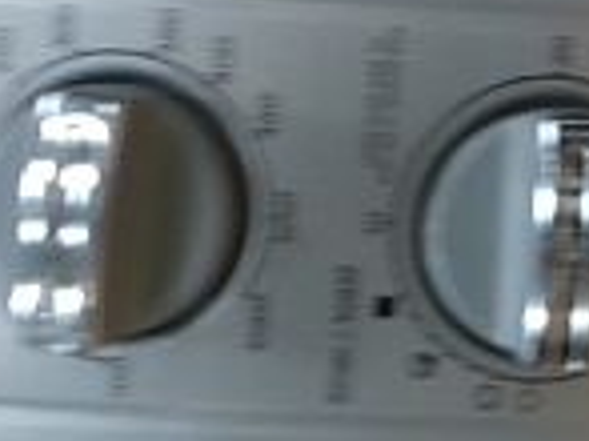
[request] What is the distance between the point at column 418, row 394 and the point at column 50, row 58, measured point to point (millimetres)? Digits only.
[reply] 70
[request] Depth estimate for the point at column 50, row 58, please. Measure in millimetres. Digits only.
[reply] 174
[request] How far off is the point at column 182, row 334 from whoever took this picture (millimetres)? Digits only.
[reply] 176
